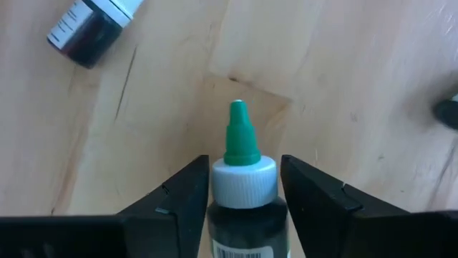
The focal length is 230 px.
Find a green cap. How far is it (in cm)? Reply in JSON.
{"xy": [242, 155], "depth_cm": 9.0}
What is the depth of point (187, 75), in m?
0.11
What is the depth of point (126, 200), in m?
0.11
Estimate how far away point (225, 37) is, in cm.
10.5
